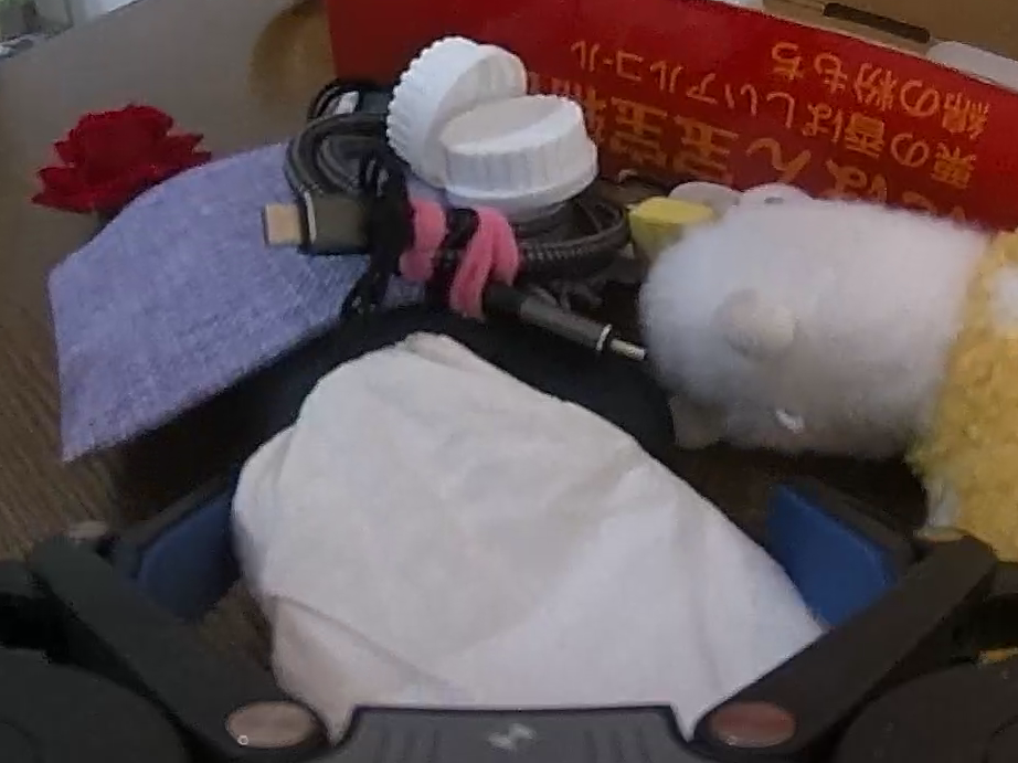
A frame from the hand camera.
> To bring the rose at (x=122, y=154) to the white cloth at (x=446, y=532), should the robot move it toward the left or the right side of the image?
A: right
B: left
A
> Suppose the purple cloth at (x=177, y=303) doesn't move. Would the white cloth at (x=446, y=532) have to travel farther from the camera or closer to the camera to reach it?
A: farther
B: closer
A
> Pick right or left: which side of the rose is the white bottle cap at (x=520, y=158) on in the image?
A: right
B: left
A
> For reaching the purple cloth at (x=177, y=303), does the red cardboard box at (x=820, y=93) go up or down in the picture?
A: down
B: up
A
